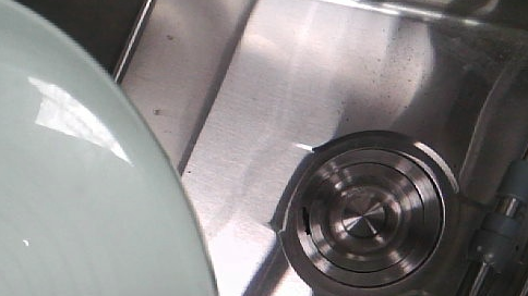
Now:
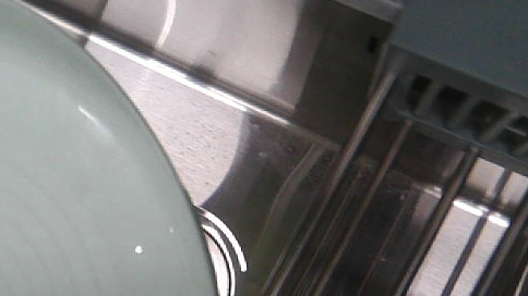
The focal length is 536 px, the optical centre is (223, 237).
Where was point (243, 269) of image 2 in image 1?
[456, 191]
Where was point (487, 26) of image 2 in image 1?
out of view
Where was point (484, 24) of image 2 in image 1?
out of view
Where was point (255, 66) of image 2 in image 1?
out of view
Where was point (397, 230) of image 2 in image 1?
out of view
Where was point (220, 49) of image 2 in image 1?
out of view
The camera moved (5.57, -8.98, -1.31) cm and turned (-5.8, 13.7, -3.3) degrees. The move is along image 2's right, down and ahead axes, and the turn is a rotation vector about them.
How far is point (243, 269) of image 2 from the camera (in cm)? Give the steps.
In image 1: (456, 191)
Lens distortion: small
Without the rotation = (456, 191) rotated by (5.8, -13.7, 3.3) degrees = (321, 150)
Disparity in y = 150 - 269 = -119 px
Pixels from centre = 150 - 237 = -87 px
Depth = (focal length * move down - pixels from centre * move ahead) / disparity = (536 * (-8.98) - (-87) * (-1.31)) / (-119) = (-4813.28 - 113.97) / (-119) = -4927.25 / (-119) = 41.4 cm
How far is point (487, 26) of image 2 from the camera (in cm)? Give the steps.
In image 1: out of view, so can't triangulate
Estimated depth ~ 21.7 cm
